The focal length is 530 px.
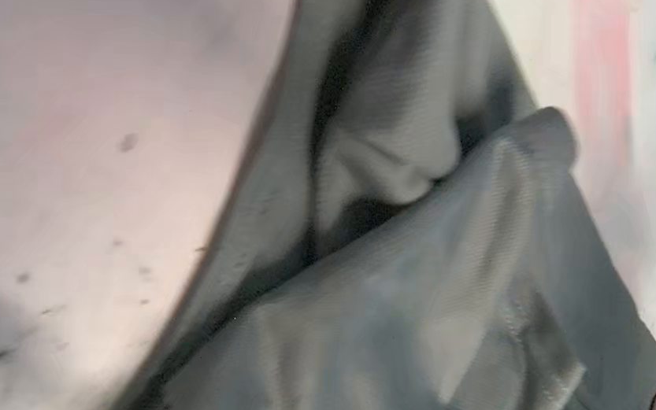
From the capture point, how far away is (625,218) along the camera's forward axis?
1.285 ft

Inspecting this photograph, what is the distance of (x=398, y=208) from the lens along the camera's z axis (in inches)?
6.25

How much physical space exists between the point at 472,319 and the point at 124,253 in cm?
12.3

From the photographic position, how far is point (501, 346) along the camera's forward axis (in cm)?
21.0

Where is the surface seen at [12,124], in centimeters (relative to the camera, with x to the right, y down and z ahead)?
(-5.9, -1.3, 10.2)

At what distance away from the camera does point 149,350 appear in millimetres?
128

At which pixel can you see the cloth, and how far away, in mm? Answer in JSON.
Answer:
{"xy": [387, 392], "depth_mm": 169}

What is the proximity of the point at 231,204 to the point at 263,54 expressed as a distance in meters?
0.04

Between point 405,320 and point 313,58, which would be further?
point 405,320

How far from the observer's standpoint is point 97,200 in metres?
0.12

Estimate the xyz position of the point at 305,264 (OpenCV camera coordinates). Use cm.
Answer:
(-0.6, 1.7, 15.2)

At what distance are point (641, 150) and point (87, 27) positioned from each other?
1.293 feet

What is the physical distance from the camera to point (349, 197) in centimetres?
15.4

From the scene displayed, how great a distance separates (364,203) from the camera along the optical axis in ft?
0.51

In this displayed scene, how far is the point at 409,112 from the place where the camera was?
0.14 metres

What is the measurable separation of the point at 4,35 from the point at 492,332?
18.1cm

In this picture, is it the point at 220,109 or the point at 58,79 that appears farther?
the point at 220,109

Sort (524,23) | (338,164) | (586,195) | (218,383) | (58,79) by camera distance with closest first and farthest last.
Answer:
1. (58,79)
2. (218,383)
3. (338,164)
4. (524,23)
5. (586,195)
